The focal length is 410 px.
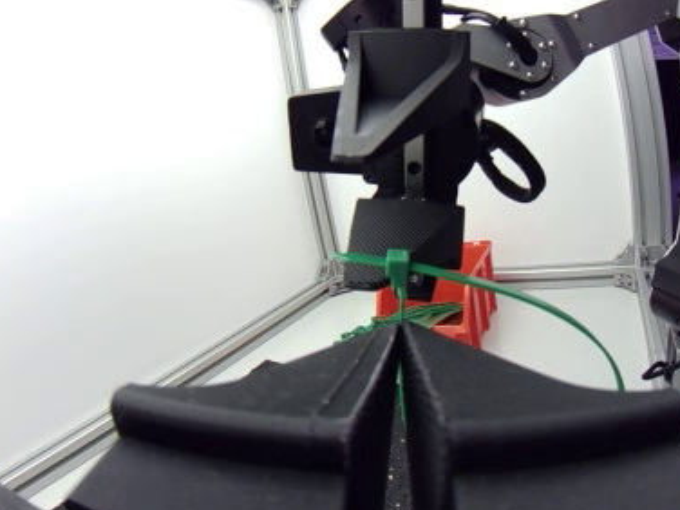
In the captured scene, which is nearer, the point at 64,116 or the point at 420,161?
the point at 420,161

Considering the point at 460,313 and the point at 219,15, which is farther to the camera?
the point at 219,15

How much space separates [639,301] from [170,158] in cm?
86.2

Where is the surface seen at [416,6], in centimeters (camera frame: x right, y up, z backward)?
(2.9, 10.2, -14.4)

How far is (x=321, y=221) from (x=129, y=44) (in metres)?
0.60

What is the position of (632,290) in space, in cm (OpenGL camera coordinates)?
(52.4, -7.6, -60.6)

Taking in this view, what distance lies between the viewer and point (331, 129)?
0.678 ft

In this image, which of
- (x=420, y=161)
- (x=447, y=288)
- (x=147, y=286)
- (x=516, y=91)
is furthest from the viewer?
(x=447, y=288)

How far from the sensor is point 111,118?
0.58m

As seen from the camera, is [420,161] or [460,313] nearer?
[420,161]

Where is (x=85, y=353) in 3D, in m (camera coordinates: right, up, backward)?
(-0.405, -0.161, -0.547)

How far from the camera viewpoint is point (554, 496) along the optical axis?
34 millimetres

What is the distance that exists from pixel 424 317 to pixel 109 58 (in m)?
0.68

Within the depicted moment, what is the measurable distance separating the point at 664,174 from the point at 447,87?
25.61 inches

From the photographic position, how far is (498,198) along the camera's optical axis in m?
0.77

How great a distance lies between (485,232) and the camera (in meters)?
0.81

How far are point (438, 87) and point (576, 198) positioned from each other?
2.223 ft

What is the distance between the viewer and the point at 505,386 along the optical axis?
0.176 feet

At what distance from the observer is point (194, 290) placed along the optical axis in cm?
73.3

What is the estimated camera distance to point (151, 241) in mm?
658

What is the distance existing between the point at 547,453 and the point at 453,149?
167mm

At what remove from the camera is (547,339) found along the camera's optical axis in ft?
1.84

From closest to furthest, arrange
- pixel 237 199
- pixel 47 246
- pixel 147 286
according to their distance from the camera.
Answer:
pixel 47 246 → pixel 147 286 → pixel 237 199
